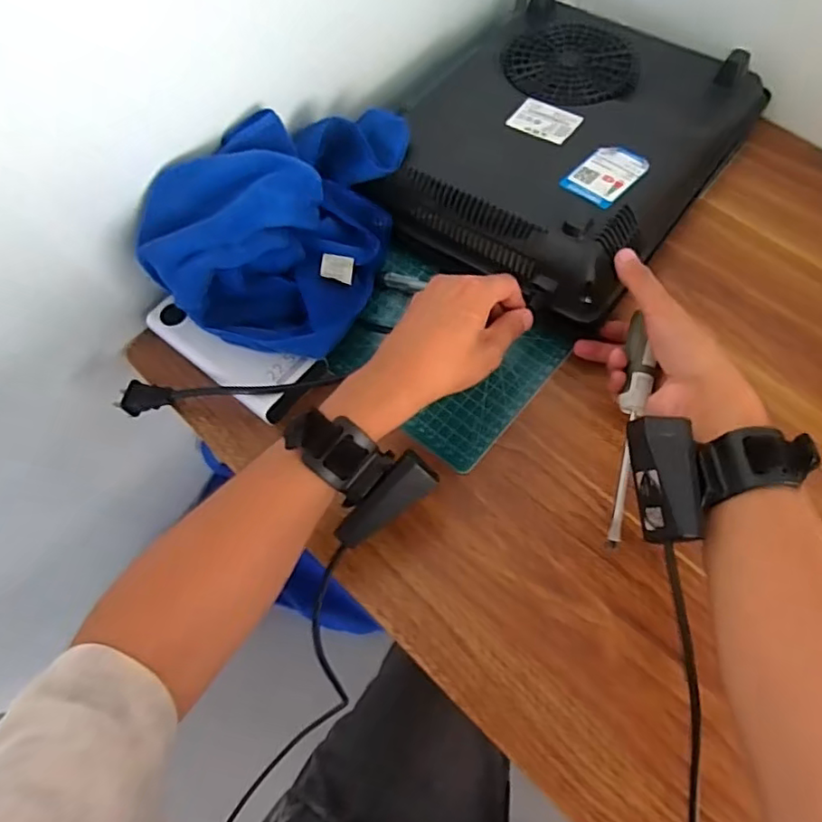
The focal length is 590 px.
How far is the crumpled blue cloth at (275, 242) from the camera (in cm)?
48.1
